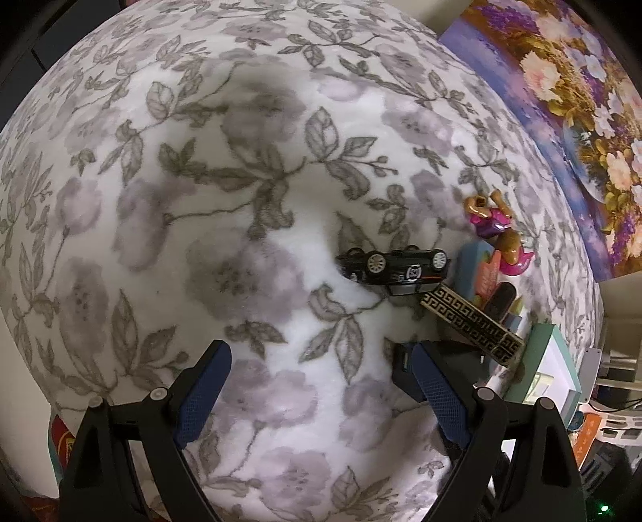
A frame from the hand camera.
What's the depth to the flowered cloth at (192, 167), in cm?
13.8 centimeters.
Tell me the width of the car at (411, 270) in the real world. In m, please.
0.026 meters.
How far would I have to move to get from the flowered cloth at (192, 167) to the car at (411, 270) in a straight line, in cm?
15.4 centimeters.
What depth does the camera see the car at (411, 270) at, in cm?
13.4 centimeters.
